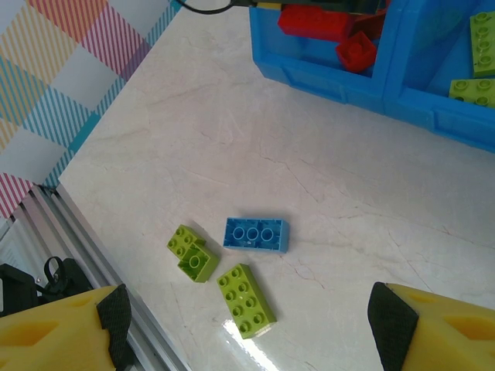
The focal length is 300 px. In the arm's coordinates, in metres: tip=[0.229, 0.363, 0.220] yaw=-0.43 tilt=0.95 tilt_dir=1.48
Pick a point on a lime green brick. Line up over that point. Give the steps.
Lime green brick: at (478, 92)
Where the gripper would land: (349, 312)
Gap right in the picture ≈ 0.134 m
Gap up in the picture ≈ 0.168 m
Picture right, in the arm's axes = (cos(yaw), sin(yaw)) = (cos(-0.43), sin(-0.43)) = (0.909, -0.417)
Picture up, in the arm's axes = (-sin(yaw), cos(yaw)) = (0.417, 0.909)
Move = gap right × picture right + gap up × picture up = 0.134 × (0.909, -0.417) + 0.168 × (0.417, 0.909) = (0.192, 0.097) m
Goal = tip + move = (0.229, 0.363) + (0.192, 0.097) = (0.421, 0.460) m
Distance to move = √(0.192² + 0.097²) = 0.215 m
Lined up to begin with (within 0.02 m)? 0.215 ≥ 0.02, so no
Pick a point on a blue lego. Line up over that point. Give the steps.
Blue lego: at (253, 235)
Where the gripper would land: (349, 312)
Gap right in the picture ≈ -0.083 m
Gap up in the picture ≈ 0.076 m
Picture right, in the arm's axes = (cos(yaw), sin(yaw)) = (cos(-0.43), sin(-0.43)) = (0.909, -0.417)
Picture up, in the arm's axes = (-sin(yaw), cos(yaw)) = (0.417, 0.909)
Move = gap right × picture right + gap up × picture up = -0.083 × (0.909, -0.417) + 0.076 × (0.417, 0.909) = (-0.044, 0.104) m
Goal = tip + move = (0.229, 0.363) + (-0.044, 0.104) = (0.185, 0.467) m
Distance to move = √((-0.044)² + 0.104²) = 0.113 m
Lined up to begin with (within 0.02 m)? 0.113 ≥ 0.02, so no
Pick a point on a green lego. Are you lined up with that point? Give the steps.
Green lego: at (253, 316)
Where the gripper would land: (349, 312)
Gap right in the picture ≈ -0.083 m
Gap up in the picture ≈ -0.002 m
Picture right, in the arm's axes = (cos(yaw), sin(yaw)) = (cos(-0.43), sin(-0.43)) = (0.909, -0.417)
Picture up, in the arm's axes = (-sin(yaw), cos(yaw)) = (0.417, 0.909)
Move = gap right × picture right + gap up × picture up = -0.083 × (0.909, -0.417) + (-0.002) × (0.417, 0.909) = (-0.076, 0.033) m
Goal = tip + move = (0.229, 0.363) + (-0.076, 0.033) = (0.153, 0.396) m
Distance to move = √((-0.076)² + 0.033²) = 0.083 m
Lined up (within 0.02 m)? 0.083 ≥ 0.02, so no
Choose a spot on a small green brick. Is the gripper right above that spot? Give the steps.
Small green brick: at (198, 263)
Where the gripper would land: (349, 312)
Gap right in the picture ≈ -0.153 m
Gap up in the picture ≈ 0.054 m
Picture right, in the arm's axes = (cos(yaw), sin(yaw)) = (cos(-0.43), sin(-0.43)) = (0.909, -0.417)
Picture up, in the arm's axes = (-sin(yaw), cos(yaw)) = (0.417, 0.909)
Move = gap right × picture right + gap up × picture up = -0.153 × (0.909, -0.417) + 0.054 × (0.417, 0.909) = (-0.117, 0.113) m
Goal = tip + move = (0.229, 0.363) + (-0.117, 0.113) = (0.112, 0.476) m
Distance to move = √((-0.117)² + 0.113²) = 0.163 m
Lined up (within 0.02 m)? 0.163 ≥ 0.02, so no
